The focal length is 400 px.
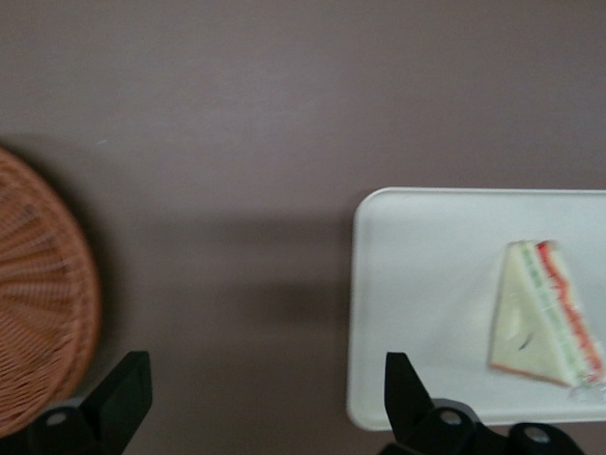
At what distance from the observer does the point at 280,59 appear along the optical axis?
37.6cm

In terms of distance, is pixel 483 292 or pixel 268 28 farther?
pixel 483 292

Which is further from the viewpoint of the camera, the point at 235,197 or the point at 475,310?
the point at 475,310

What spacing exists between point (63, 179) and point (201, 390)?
9.85 inches

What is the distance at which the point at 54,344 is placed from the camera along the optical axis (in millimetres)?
386

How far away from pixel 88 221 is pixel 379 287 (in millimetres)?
295

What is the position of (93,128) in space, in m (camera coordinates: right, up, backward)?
(-0.194, 0.092, -0.370)

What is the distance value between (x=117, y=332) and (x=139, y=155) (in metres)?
0.178

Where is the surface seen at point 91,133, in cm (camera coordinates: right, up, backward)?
(-19.6, 8.8, -37.1)

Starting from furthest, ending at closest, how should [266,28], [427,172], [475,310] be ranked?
[475,310] → [427,172] → [266,28]

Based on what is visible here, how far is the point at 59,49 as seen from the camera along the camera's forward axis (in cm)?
35.7

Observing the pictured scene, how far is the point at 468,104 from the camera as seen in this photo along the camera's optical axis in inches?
15.66

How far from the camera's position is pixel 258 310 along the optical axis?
1.353 feet

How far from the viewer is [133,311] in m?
0.400

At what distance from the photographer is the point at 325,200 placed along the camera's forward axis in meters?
0.400

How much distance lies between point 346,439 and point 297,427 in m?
0.057

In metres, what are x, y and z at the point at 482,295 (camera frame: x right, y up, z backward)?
(0.192, -0.073, -0.430)

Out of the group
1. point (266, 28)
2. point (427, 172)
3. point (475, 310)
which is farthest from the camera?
point (475, 310)

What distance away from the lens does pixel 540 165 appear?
414 millimetres

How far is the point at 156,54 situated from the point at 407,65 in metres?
0.235

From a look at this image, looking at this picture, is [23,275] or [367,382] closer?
[23,275]

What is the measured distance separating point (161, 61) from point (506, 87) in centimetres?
33.4

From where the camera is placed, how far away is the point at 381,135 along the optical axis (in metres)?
0.395
